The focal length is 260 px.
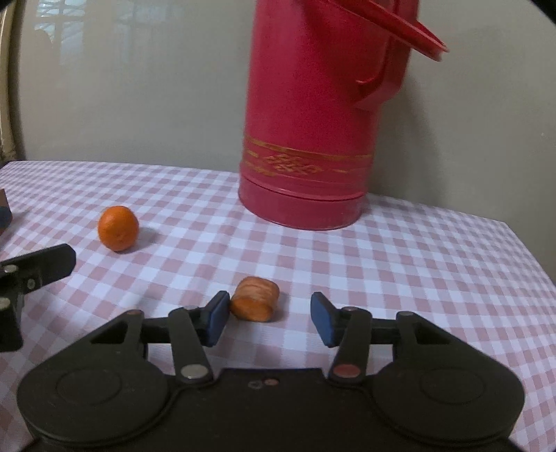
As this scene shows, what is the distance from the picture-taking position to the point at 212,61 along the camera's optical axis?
30.3 cm

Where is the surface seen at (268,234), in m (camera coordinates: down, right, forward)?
(-0.001, -0.005, 0.241)

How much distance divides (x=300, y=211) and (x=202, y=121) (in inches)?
9.13

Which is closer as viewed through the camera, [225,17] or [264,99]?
[264,99]

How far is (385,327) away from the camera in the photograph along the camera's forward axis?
85 millimetres

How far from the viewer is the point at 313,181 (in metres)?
0.23

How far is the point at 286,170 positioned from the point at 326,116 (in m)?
0.06

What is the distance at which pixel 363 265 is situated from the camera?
0.708 ft

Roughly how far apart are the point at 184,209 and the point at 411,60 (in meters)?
0.35

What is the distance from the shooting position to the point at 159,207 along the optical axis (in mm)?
264

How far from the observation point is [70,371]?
43mm

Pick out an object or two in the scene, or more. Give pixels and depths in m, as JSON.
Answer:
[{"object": "red flask", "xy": [306, 139], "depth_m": 0.211}]

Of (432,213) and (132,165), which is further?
(132,165)

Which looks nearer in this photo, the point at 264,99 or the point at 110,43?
the point at 264,99

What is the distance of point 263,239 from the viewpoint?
23.4 centimetres

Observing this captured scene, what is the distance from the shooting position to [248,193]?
0.27 m

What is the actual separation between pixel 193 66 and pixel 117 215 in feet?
0.87

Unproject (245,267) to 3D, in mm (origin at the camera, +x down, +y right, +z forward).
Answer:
(25, -22, 202)
